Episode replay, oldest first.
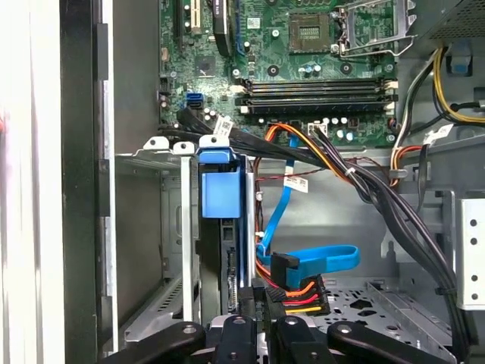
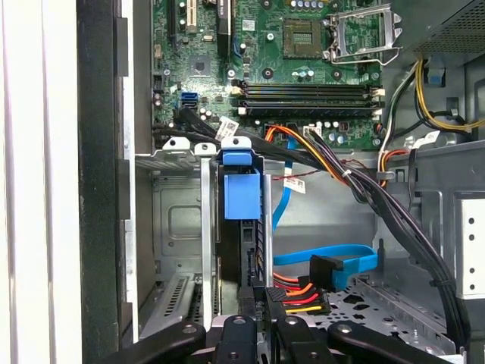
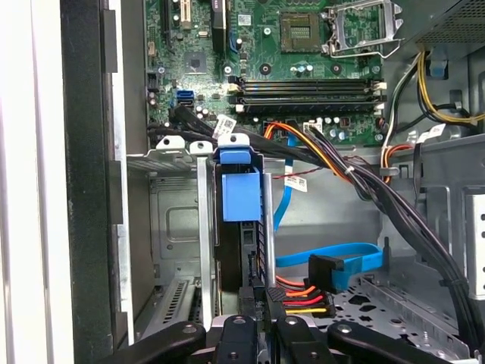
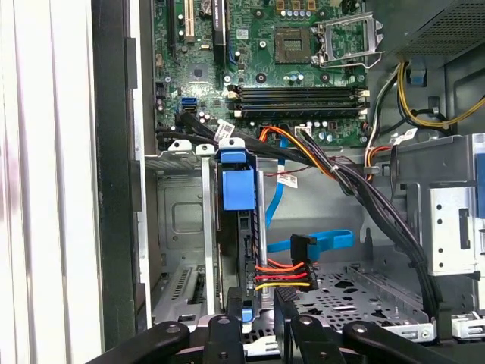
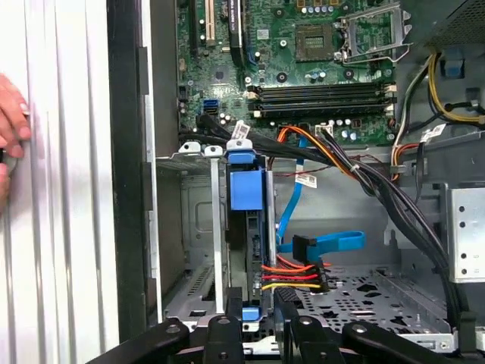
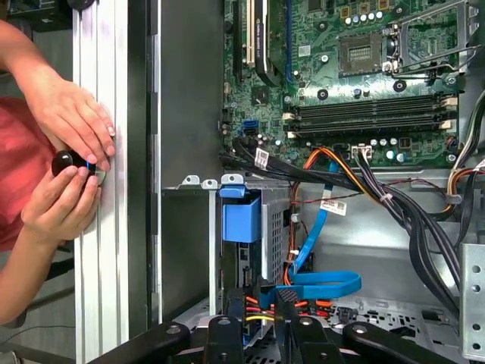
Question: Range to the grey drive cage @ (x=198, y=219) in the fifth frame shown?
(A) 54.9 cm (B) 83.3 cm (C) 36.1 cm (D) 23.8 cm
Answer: C

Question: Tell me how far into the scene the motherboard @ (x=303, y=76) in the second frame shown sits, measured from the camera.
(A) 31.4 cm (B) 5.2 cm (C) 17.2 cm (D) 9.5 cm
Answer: A

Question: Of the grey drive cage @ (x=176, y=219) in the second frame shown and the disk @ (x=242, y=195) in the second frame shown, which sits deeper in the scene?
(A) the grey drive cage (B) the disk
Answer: A

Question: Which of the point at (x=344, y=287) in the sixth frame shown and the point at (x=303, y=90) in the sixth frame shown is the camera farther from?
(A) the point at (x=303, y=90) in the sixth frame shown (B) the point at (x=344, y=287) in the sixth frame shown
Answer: A

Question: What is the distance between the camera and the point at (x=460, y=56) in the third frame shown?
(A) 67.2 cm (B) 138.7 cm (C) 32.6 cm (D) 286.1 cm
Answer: C

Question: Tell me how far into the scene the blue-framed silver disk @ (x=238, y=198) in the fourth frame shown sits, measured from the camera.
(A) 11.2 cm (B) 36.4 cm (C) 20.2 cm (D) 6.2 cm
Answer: C

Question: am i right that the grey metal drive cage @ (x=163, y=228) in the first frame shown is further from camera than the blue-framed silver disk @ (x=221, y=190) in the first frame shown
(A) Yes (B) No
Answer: A

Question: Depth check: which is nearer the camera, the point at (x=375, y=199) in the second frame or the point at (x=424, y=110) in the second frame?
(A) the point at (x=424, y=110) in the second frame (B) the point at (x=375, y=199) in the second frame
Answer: B

